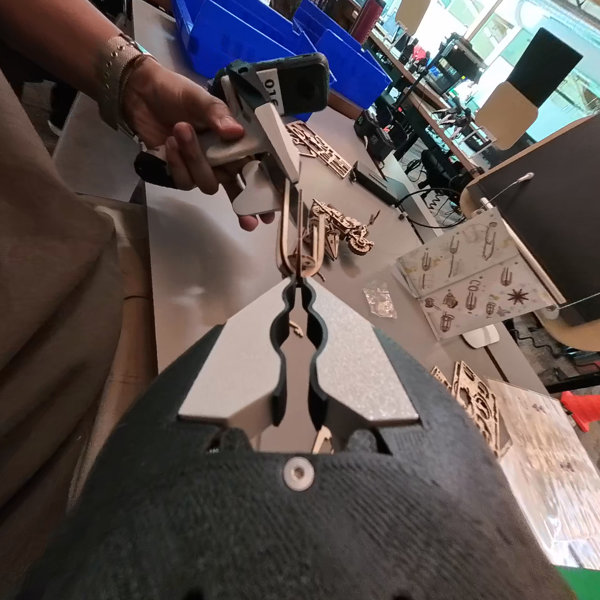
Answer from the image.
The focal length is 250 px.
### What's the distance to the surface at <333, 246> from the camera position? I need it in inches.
14.6 in.

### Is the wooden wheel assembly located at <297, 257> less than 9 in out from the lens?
Yes.

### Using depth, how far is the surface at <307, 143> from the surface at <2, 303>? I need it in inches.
22.3 in.

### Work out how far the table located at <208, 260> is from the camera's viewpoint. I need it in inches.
11.0 in.

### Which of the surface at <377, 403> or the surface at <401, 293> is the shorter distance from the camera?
The surface at <377, 403>.

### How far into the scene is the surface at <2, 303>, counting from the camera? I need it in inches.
4.7 in.

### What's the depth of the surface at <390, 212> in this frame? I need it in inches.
24.1 in.

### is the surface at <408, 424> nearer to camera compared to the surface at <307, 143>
Yes.

